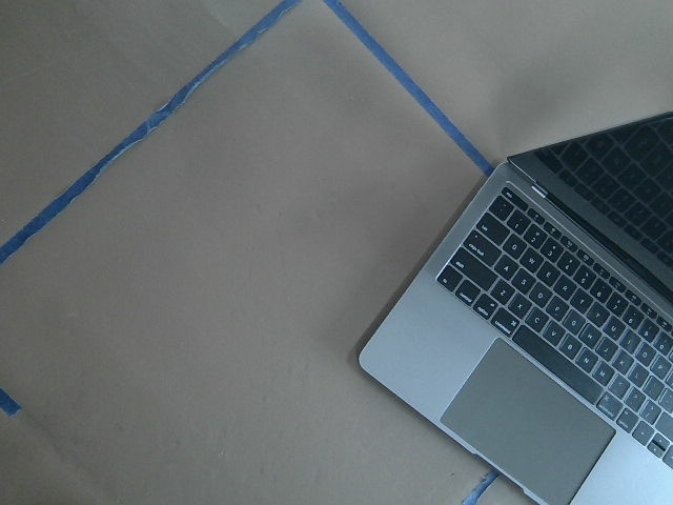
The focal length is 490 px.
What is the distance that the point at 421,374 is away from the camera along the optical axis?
40.0cm

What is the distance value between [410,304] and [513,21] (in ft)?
0.87

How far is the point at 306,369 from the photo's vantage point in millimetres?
389

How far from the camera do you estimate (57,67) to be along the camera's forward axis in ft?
1.22

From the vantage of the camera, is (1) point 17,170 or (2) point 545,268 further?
(2) point 545,268

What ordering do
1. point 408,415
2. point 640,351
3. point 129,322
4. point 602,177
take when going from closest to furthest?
point 602,177
point 129,322
point 408,415
point 640,351

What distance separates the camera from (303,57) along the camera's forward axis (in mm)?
402

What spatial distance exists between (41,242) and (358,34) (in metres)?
0.30

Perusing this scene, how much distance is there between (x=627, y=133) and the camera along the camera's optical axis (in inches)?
10.86

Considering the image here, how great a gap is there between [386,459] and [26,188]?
34.8 cm

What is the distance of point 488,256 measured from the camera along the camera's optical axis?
41.3 centimetres

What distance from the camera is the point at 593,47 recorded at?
441 mm

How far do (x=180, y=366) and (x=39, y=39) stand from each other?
0.27 metres

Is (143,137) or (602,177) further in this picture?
(143,137)

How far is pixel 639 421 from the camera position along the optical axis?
1.401 ft

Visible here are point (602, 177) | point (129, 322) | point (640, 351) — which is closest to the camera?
point (602, 177)

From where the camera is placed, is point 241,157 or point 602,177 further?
point 241,157

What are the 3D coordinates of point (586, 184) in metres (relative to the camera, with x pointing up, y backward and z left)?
(0.053, -0.368, -0.187)

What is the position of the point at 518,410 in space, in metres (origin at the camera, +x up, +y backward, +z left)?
(-0.131, -0.411, -0.153)

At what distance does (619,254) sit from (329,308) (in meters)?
0.26

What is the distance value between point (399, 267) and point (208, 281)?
0.15 m

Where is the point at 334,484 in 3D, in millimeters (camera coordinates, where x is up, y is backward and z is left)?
(-182, -388, 2)

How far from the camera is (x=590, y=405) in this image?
422mm
